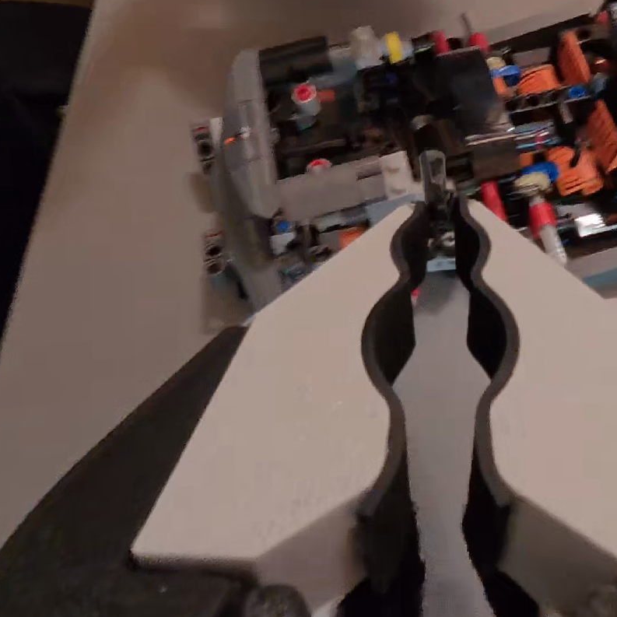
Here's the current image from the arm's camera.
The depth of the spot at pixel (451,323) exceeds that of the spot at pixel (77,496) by 141 mm.
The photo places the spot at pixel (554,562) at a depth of 67 mm.
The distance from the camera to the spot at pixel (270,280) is 203 mm.
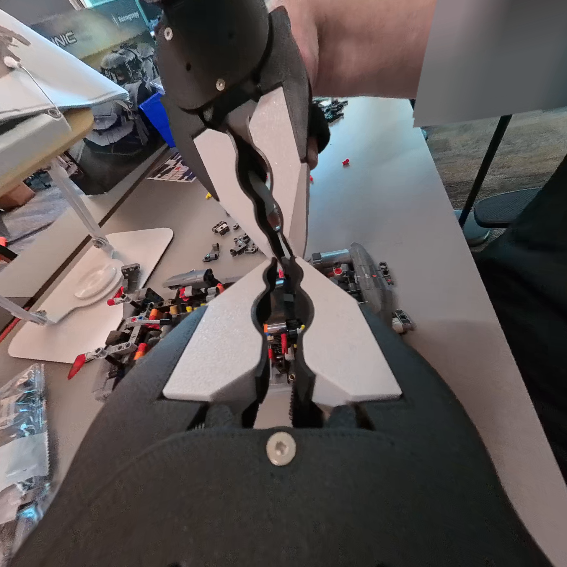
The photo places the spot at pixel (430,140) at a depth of 1693 mm.
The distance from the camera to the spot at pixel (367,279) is 184 mm.
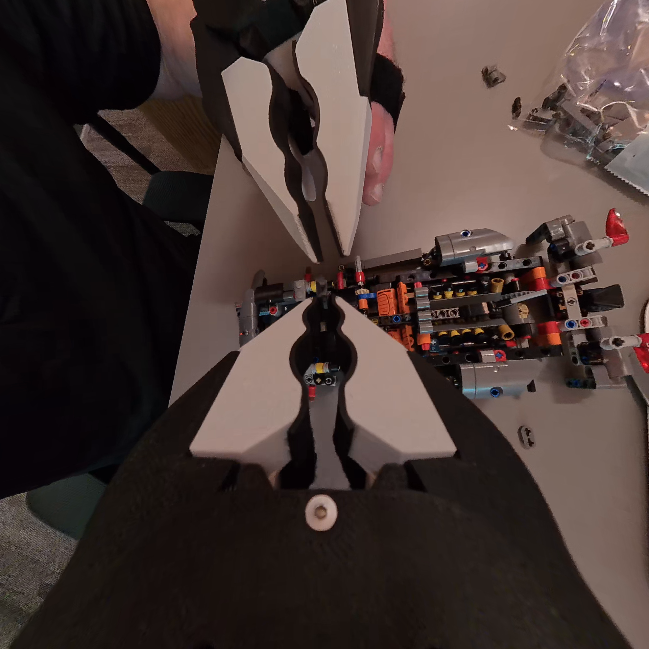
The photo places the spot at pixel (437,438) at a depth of 67 mm.
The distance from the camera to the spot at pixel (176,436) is 66 mm.
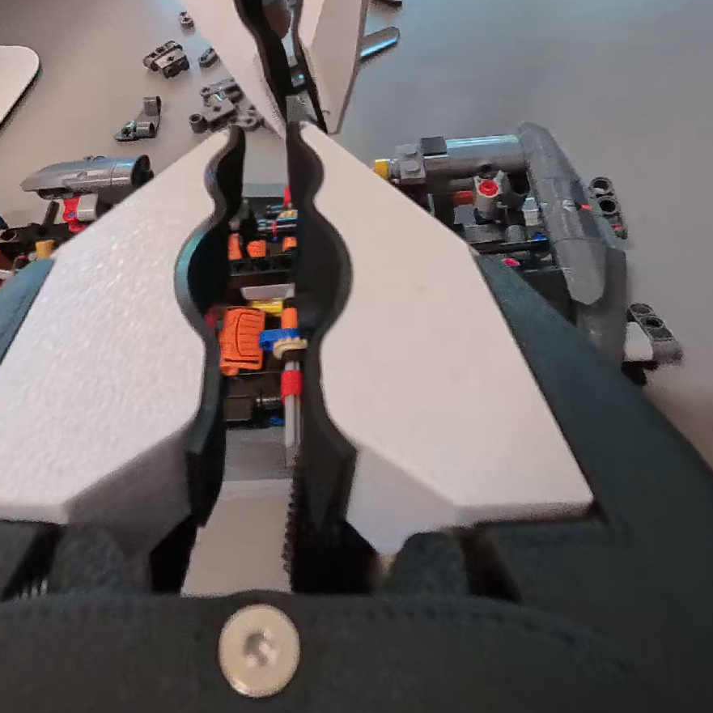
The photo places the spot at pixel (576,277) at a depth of 191 mm.
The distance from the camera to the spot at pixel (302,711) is 53 mm.
